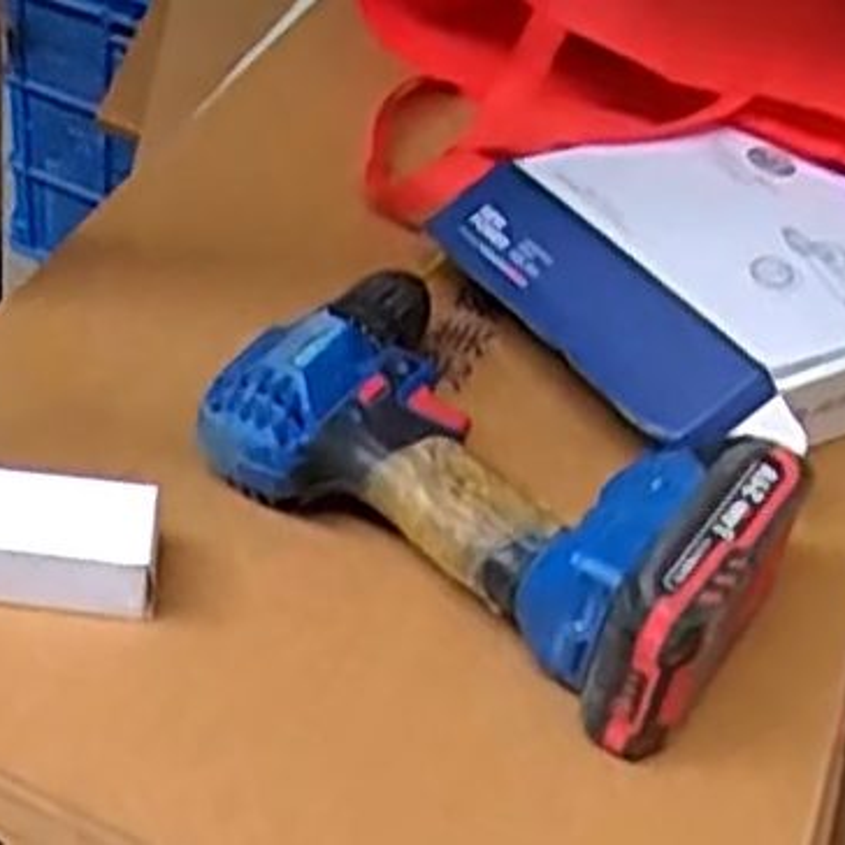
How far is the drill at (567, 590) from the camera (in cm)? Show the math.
Edges: (257, 334), (730, 648)
Real size ≈ 22.6 cm
Apparent size = √((730 − 257)² + (648 − 334)²) = 568 px
Focal length ≈ 1490 px
Depth = focal length × real size ÷ apparent size = 1490 × 22.6 ÷ 568 = 59.3 cm
